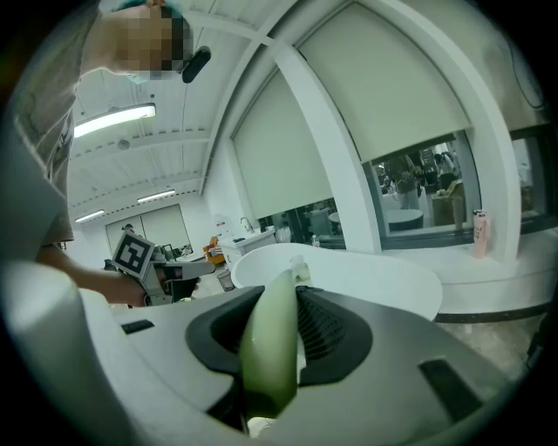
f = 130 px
1. Determine the additional camera distance of the spot at x=193, y=122 over the spot at x=289, y=172.
0.39m.
2. Determine the additional camera distance of the spot at x=289, y=201 over the spot at x=354, y=169.
0.73m.
3. Determine the additional camera distance of the spot at x=184, y=237 over the spot at x=222, y=224.
1.80m.
